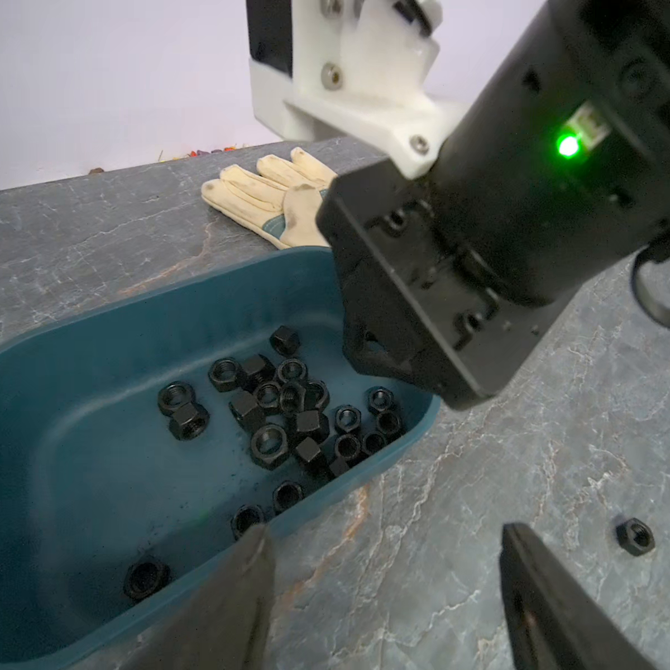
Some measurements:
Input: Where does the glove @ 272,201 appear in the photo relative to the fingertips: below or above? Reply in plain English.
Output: The glove @ 272,201 appears above the fingertips in the photo.
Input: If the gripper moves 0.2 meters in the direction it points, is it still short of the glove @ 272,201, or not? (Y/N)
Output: Y.
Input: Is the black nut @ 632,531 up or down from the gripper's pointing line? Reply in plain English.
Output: In the gripper's frame, pointing straight at the black nut @ 632,531 requires the gripper to move down.
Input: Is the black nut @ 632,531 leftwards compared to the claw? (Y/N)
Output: N.
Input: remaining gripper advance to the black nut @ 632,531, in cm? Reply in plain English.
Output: Measured along the approach axis, the fingertips are short of the black nut @ 632,531 by 10.0 centimeters.
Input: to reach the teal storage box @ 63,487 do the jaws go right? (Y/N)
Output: N.
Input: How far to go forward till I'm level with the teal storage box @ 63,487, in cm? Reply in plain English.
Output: The teal storage box @ 63,487 lies ahead of the gripper tips, along the gripper axis, by 9.7 centimeters.
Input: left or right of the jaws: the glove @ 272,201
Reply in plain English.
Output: To bring the tool in line with the glove @ 272,201, nudge it left.
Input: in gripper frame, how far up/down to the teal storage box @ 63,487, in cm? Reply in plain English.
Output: The up/down move of the end effector in its own frame that lines it up with the teal storage box @ 63,487 is 9.0 centimeters down.
